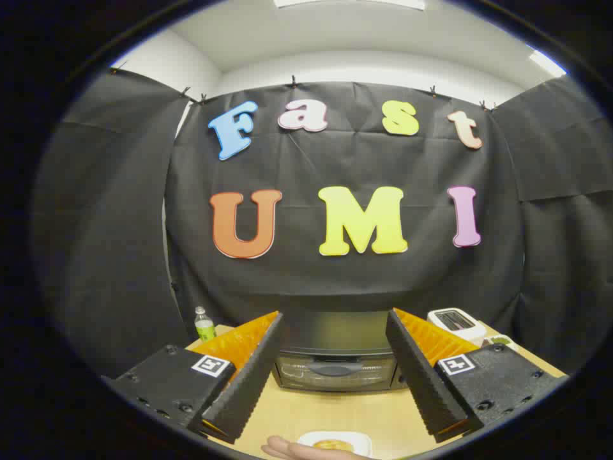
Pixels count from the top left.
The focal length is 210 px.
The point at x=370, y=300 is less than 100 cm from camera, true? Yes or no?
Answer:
yes
